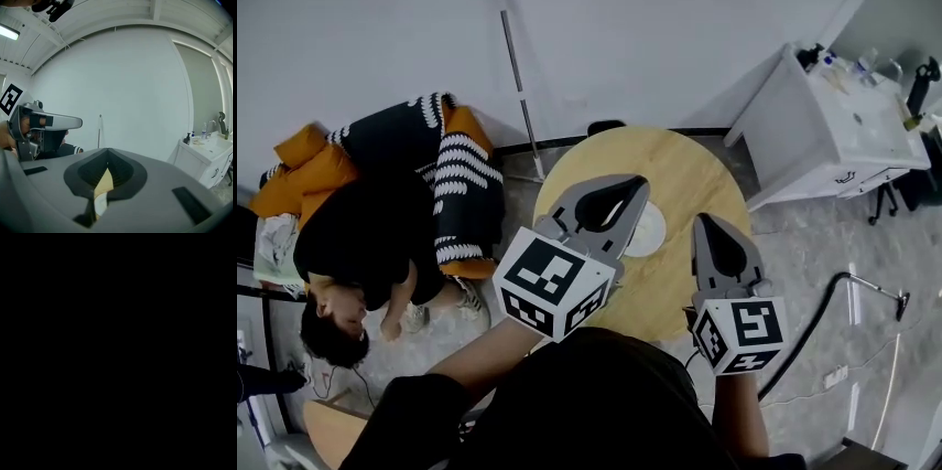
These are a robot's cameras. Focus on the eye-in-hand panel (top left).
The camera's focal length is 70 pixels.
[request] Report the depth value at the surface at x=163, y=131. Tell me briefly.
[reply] Estimated at 71.8 cm.
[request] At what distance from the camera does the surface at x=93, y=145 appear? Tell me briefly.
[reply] About 85.9 cm.
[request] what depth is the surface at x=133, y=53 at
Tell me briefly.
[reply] Somewhere near 75.0 cm.
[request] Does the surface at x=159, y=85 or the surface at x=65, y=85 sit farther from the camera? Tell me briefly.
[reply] It would be the surface at x=65, y=85.
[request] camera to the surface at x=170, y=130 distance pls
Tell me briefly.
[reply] That's 70.1 cm.
